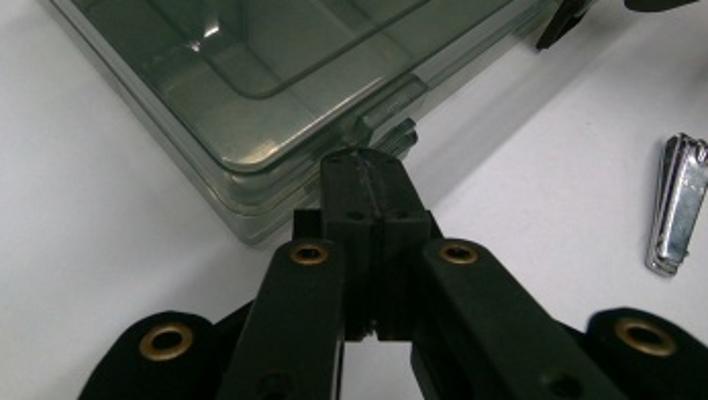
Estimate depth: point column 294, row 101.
The distance between the lens and point column 294, row 101 is 9.2 centimeters.

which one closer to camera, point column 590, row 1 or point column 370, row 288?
Point column 590, row 1 and point column 370, row 288 differ in depth, and the closer of them is point column 370, row 288.

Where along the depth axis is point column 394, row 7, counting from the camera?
The scene depth at point column 394, row 7 is 16.1 centimeters.

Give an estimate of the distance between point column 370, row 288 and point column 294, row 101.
The distance of point column 370, row 288 from point column 294, row 101 is about 4.1 centimeters.

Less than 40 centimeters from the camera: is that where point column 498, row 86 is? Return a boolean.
True

